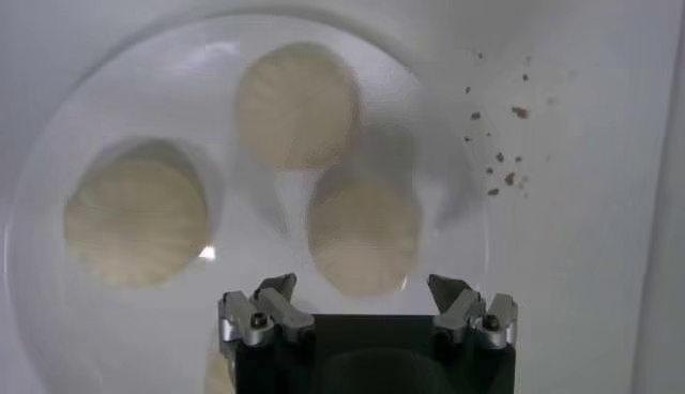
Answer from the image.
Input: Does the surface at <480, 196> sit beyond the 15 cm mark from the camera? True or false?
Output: true
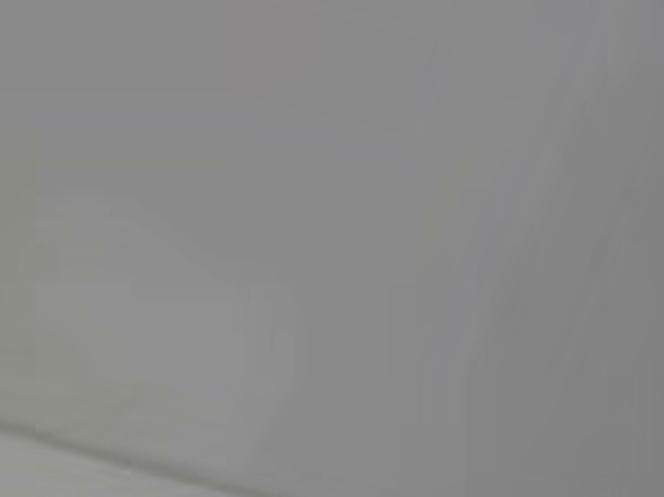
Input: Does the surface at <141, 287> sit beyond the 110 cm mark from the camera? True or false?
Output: false
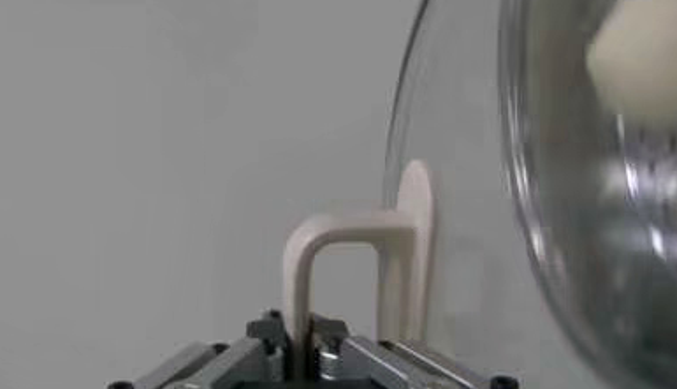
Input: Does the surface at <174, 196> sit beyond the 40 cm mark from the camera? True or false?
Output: true
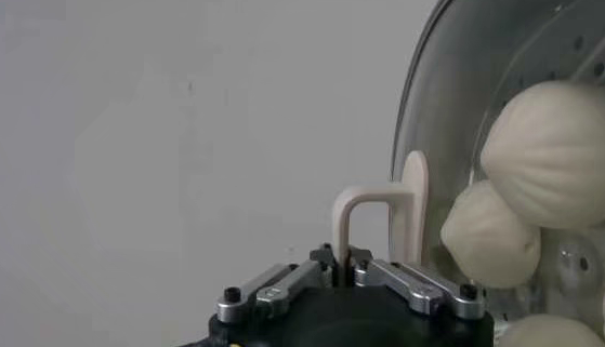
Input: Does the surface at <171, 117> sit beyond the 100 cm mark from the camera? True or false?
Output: false
